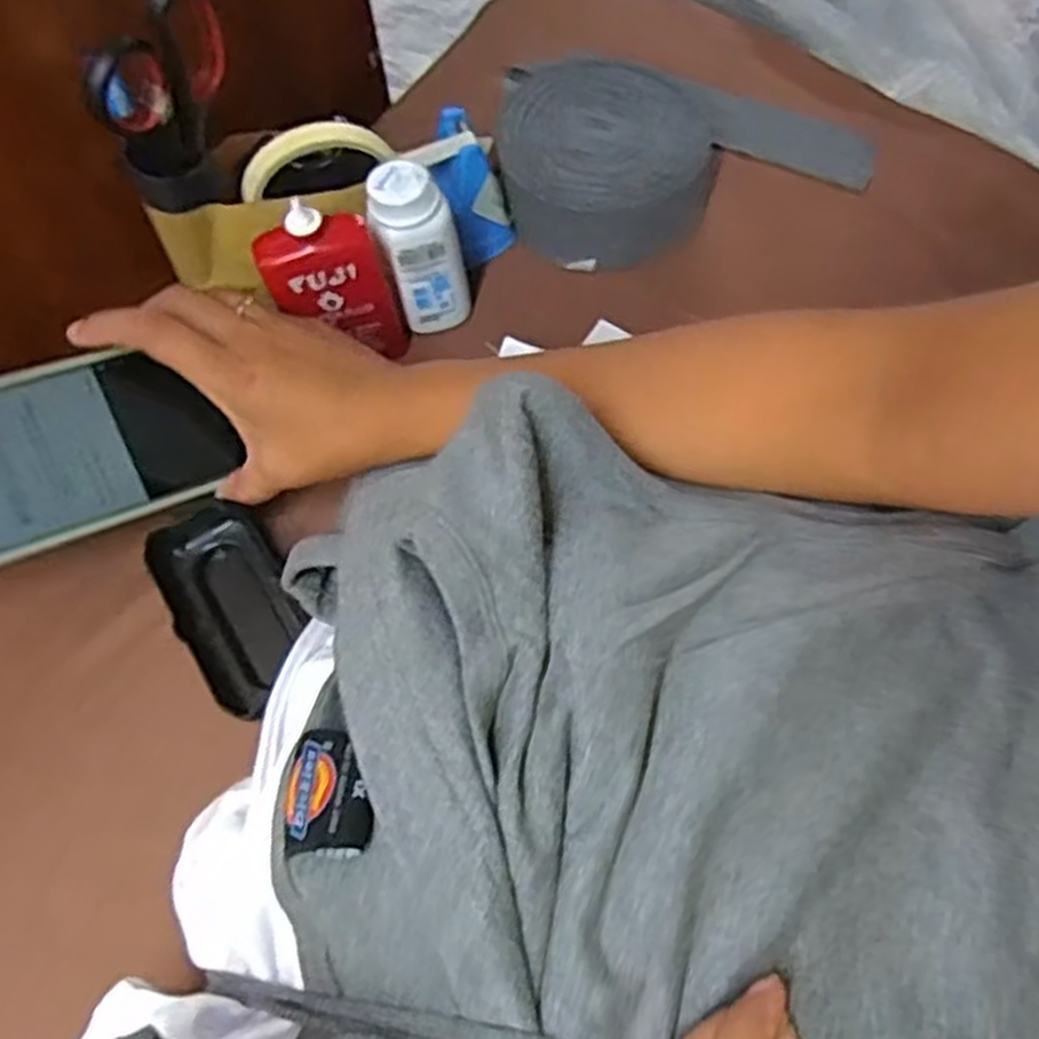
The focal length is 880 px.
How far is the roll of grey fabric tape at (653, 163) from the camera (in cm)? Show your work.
Edge pixels: (497, 161), (873, 161)
Real size ≈ 24.2 cm
Apparent size = 873 - 497 = 376 px
Distance from the camera = focal length * real size / apparent size = 880 * 24.2 / 376 = 56.6 cm
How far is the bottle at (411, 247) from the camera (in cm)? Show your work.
Edge pixels: (386, 160), (452, 329)
Real size ≈ 10.1 cm
Apparent size = sqrt((452 - 386)^2 + (329 - 160)^2) = 181 px
Distance from the camera = focal length * real size / apparent size = 880 * 10.1 / 181 = 49.1 cm
